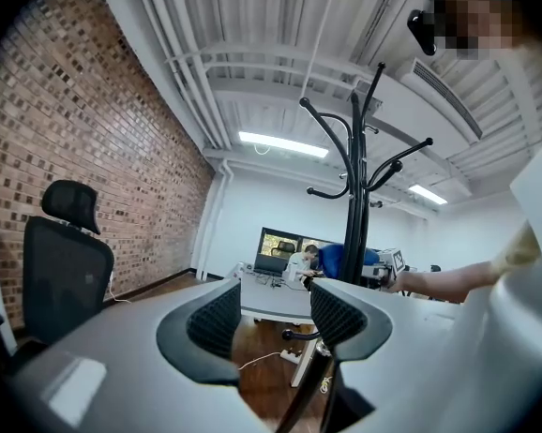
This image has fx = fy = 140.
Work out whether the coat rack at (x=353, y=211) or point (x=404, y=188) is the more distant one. point (x=404, y=188)
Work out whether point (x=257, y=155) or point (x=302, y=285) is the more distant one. point (x=257, y=155)
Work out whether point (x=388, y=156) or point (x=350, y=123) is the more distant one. point (x=388, y=156)
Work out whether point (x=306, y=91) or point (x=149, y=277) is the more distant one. point (x=149, y=277)
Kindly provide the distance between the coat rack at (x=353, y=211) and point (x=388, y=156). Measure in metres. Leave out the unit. 2.76
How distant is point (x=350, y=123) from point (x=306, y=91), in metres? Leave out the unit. 0.65
